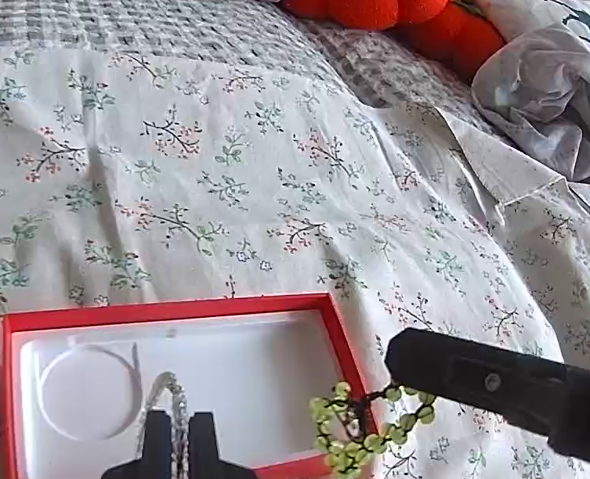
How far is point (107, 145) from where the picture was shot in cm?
39.4

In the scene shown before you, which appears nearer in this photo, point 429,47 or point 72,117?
point 72,117

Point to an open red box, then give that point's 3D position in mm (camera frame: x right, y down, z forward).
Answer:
[334,327], at (23, 49, 270)

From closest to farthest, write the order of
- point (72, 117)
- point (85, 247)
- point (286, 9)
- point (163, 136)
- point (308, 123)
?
point (85, 247)
point (72, 117)
point (163, 136)
point (308, 123)
point (286, 9)

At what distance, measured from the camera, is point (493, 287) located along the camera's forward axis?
1.505ft

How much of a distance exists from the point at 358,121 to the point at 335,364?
354 mm

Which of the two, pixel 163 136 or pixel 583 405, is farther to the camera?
pixel 163 136

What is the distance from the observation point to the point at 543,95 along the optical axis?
684 millimetres

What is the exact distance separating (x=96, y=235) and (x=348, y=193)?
263 millimetres

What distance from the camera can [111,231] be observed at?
0.319 m

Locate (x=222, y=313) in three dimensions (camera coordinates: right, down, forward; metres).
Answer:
(-0.039, 0.040, 0.256)

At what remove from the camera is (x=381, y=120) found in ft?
1.985

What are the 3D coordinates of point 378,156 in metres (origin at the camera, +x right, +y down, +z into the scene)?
(0.097, -0.095, 0.538)

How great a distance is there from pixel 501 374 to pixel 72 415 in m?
0.187

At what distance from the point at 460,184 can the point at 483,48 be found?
15.83 inches

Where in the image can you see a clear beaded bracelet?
(165, 389)

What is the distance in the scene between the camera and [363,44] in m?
0.769

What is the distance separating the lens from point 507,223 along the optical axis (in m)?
0.562

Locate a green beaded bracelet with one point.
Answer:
(363, 431)

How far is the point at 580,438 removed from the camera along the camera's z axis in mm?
90
